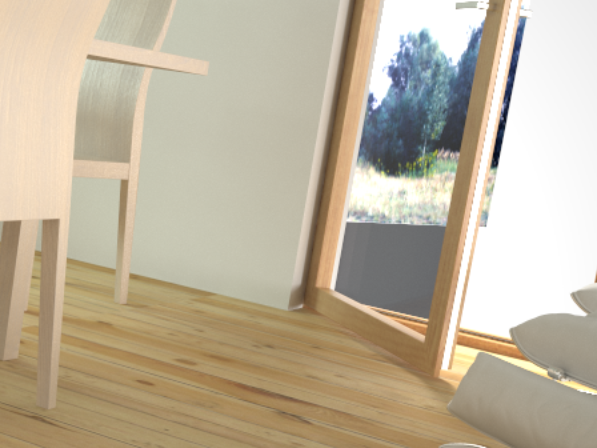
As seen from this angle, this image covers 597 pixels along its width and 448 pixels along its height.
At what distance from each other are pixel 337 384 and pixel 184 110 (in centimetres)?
147

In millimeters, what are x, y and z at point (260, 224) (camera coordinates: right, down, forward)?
(-131, 3, 4053)

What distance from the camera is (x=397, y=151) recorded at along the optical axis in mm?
3644

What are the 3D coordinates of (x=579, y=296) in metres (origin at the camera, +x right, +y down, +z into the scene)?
(0.63, 0.17, 2.77)

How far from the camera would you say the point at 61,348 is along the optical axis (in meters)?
2.89

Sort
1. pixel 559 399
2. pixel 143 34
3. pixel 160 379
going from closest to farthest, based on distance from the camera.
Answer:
1. pixel 559 399
2. pixel 160 379
3. pixel 143 34

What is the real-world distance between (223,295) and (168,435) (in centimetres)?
180

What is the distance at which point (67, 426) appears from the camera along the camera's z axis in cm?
225

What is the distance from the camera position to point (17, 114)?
7.05ft

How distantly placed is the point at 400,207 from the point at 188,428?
1387 millimetres

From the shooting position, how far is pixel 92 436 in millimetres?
2214

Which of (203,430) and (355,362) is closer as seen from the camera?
(203,430)

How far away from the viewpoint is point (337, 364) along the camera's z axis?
129 inches

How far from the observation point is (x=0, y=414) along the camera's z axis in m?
2.25

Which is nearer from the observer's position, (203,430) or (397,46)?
(203,430)

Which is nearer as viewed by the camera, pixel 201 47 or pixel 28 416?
pixel 28 416

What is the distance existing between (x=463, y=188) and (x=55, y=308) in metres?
1.32

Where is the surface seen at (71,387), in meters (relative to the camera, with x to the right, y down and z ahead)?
(-0.50, 0.36, 2.54)

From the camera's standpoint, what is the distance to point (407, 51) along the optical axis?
144 inches

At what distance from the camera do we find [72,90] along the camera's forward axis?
2.31 meters

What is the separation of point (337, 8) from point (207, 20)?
48 centimetres

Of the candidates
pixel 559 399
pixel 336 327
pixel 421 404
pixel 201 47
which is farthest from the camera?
pixel 201 47

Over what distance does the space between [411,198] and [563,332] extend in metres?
1.49
